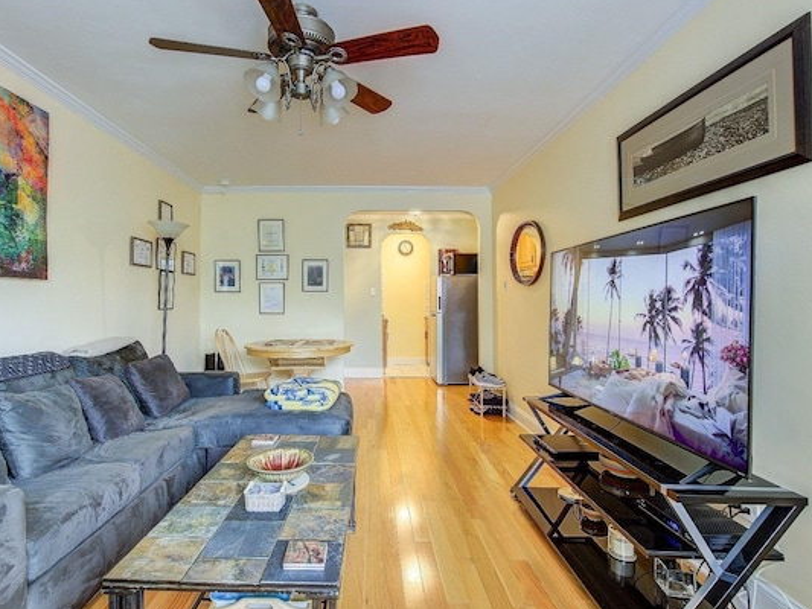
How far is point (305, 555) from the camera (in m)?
1.189
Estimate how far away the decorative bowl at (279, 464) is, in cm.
177.5
